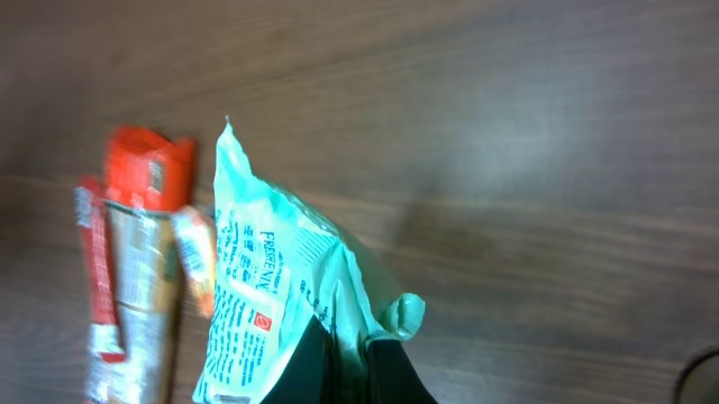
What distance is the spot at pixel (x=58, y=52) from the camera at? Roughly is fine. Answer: 15 in
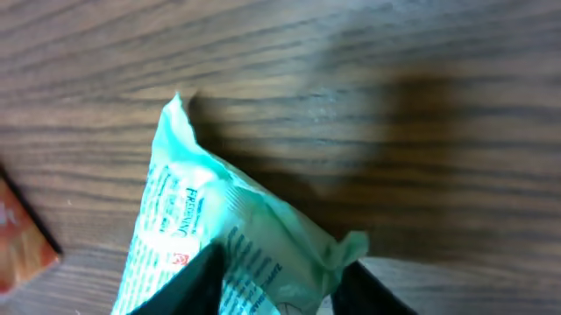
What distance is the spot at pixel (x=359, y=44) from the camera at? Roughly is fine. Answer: 3 in
